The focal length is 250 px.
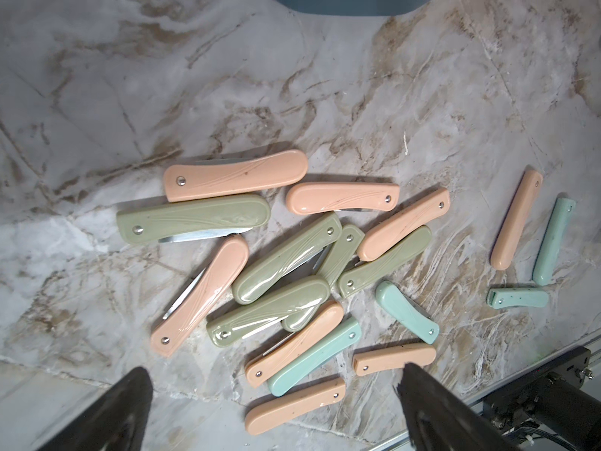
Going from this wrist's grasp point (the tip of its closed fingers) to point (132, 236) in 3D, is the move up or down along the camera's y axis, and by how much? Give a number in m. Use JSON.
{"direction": "up", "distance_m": 0.047}

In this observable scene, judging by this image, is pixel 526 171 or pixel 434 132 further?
pixel 526 171

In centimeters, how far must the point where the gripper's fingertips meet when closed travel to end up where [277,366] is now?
12.9

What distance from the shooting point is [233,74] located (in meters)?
0.163

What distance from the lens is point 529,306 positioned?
329 millimetres

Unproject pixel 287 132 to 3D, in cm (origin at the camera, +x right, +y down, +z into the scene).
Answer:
(-1.0, -6.2, 18.4)

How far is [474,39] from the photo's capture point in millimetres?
231

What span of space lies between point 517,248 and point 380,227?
0.198 metres

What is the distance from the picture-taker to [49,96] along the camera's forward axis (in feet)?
0.421

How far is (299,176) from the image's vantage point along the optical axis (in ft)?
0.599

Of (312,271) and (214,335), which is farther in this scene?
(312,271)

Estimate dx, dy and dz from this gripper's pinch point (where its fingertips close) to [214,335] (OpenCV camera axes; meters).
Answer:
(-0.055, 0.024, 0.088)

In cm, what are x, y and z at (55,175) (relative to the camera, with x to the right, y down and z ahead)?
(-14.4, -2.8, 13.5)

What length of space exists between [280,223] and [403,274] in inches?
5.42

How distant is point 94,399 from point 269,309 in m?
0.141

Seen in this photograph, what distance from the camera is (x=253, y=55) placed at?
0.166m

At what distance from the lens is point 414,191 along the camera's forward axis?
0.239 m

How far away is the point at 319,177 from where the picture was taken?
20.1 cm

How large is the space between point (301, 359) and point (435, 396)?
0.157 m

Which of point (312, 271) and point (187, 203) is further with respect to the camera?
point (312, 271)

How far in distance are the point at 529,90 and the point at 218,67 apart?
0.943ft

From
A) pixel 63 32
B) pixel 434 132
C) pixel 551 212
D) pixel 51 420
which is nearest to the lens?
pixel 63 32

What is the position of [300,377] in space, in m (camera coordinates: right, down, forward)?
(-0.001, 0.126, 0.220)

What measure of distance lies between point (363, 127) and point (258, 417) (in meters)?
0.243

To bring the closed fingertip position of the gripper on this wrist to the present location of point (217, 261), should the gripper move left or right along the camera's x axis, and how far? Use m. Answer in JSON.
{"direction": "left", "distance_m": 0.049}

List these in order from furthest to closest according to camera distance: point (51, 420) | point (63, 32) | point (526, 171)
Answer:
point (526, 171) > point (51, 420) > point (63, 32)

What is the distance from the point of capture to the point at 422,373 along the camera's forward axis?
0.087 metres
